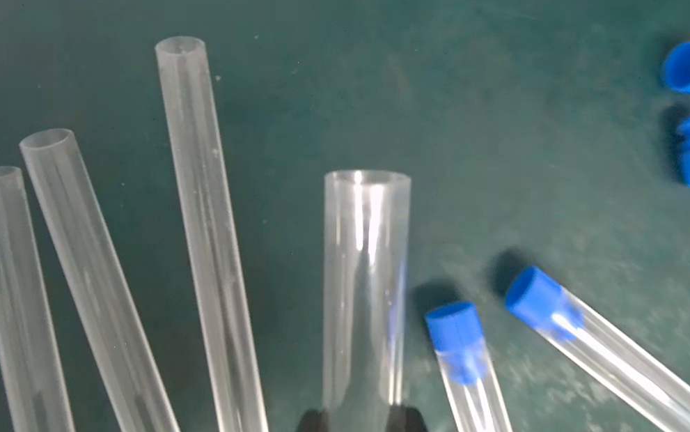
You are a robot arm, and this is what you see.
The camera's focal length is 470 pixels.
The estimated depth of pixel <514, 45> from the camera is 14.8 cm.
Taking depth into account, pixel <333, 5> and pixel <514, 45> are 6.0 cm apart.
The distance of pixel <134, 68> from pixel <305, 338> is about 9.9 cm.
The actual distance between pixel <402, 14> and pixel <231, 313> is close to 10.5 cm.
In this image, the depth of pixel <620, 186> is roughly 14.7 cm.
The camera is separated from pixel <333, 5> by 15.0 cm.
